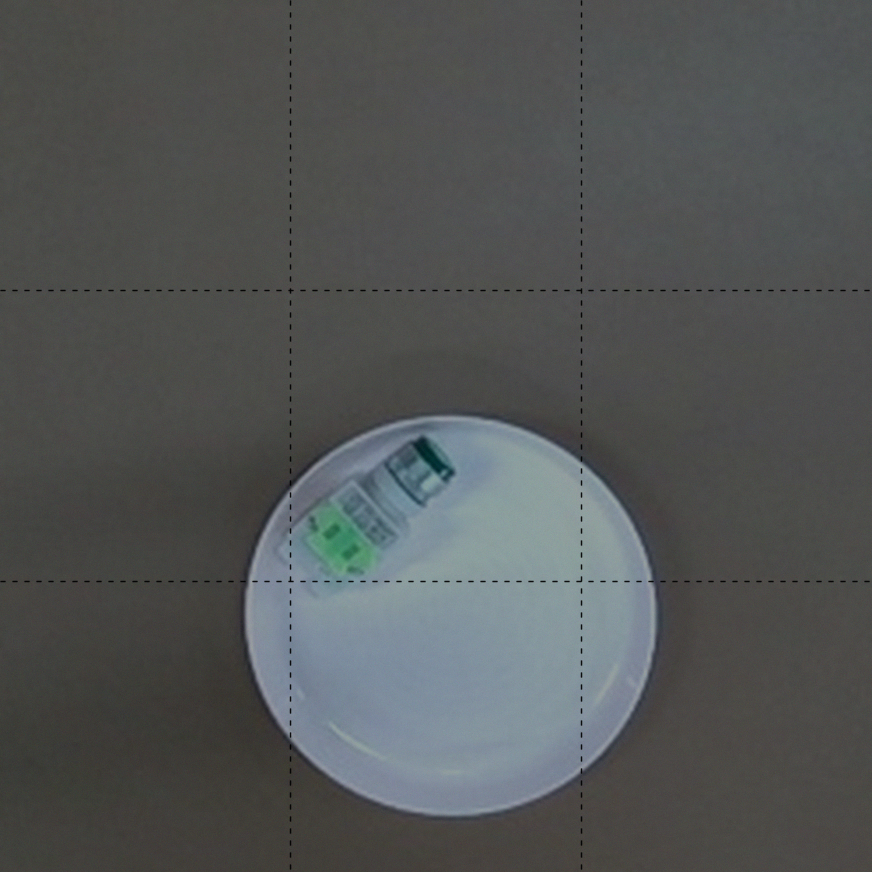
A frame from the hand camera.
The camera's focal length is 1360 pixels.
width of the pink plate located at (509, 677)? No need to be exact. About 186mm.
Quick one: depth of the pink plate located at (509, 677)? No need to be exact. About 628mm.
